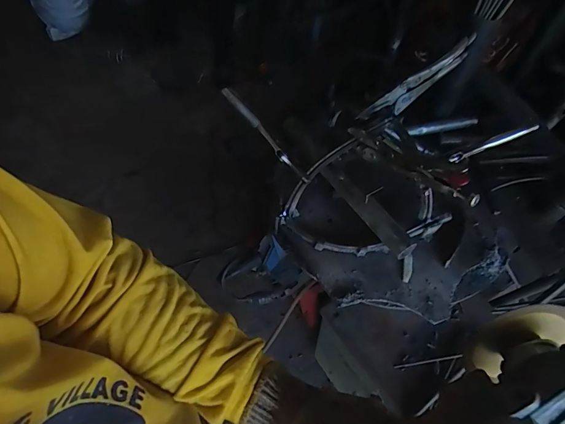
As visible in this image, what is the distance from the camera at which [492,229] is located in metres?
0.569

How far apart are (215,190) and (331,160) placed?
4.360 feet

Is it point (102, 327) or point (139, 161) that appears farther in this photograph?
point (139, 161)

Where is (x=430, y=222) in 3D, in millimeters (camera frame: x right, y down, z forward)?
(213, 15, 531)

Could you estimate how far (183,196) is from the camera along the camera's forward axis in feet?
5.847

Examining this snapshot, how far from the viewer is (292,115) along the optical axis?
1.834 metres

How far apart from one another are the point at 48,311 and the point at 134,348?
0.228ft

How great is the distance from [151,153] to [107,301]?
1575 mm

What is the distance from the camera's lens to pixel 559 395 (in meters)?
0.212

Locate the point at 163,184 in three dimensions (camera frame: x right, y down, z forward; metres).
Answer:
(-0.565, -0.132, 1.750)

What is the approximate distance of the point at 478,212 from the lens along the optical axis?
57.4cm

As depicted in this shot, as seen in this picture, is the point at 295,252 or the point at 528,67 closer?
the point at 295,252

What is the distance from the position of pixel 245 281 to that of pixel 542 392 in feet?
3.900

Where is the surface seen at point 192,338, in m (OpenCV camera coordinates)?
(-0.072, 0.102, 0.297)

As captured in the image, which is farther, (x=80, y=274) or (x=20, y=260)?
(x=80, y=274)

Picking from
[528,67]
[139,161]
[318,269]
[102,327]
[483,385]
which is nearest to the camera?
[483,385]

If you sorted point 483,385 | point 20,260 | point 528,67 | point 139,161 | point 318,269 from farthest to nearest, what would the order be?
point 139,161, point 528,67, point 318,269, point 483,385, point 20,260

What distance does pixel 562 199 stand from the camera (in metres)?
0.592

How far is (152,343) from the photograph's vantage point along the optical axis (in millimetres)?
292

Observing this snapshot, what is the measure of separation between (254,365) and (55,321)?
154 millimetres

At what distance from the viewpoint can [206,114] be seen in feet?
5.848

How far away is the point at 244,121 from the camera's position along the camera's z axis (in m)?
1.689

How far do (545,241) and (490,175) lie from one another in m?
0.136
